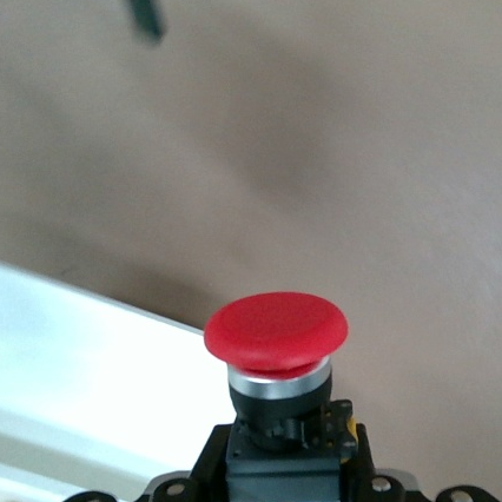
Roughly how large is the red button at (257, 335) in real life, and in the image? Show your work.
True size: about 3.9 cm
Opposite edges: (204, 335), (345, 335)
Size in the image = 345 - 204 = 141 px
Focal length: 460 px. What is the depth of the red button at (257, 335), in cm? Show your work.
Distance from the camera = focal length * true size / size in the image = 460 * 3.9 / 141 = 12.7 cm
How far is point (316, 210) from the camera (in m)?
0.481
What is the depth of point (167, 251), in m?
0.492
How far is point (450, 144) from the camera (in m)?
0.464
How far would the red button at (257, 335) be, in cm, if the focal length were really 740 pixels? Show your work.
Distance from the camera = focal length * true size / size in the image = 740 * 3.9 / 141 = 20.5 cm
